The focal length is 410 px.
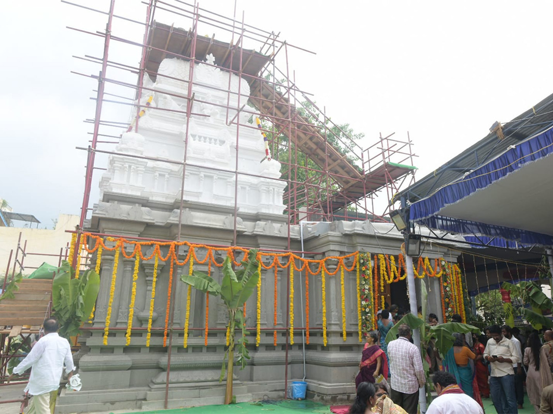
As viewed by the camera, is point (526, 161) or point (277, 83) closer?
point (526, 161)

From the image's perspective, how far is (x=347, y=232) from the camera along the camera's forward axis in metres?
10.1

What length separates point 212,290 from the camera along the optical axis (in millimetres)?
8642

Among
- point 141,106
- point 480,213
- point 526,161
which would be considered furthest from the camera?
point 141,106

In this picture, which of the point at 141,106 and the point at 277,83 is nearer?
the point at 141,106

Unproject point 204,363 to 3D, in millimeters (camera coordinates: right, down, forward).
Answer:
(-1602, 3503, 9218)

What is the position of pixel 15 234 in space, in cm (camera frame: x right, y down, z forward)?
(-1806, 192, 2879)

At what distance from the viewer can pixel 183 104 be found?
14255 mm

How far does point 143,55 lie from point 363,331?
38.0 feet

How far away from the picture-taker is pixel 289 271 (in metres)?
10.1

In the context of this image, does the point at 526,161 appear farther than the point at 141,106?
No

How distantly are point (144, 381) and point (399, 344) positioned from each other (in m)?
5.60

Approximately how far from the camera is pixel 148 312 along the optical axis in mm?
9191

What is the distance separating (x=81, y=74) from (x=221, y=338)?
729 centimetres

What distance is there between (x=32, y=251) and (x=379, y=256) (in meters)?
27.0

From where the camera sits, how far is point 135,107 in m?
15.0

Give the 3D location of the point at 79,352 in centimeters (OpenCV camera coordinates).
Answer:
(-416, 308, 874)

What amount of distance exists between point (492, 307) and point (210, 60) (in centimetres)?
1529

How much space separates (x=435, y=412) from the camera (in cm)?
367

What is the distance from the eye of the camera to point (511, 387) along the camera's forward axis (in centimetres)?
664

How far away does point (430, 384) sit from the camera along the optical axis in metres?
7.28

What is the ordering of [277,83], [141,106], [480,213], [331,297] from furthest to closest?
[277,83] > [141,106] > [331,297] > [480,213]

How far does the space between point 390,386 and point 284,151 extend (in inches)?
726
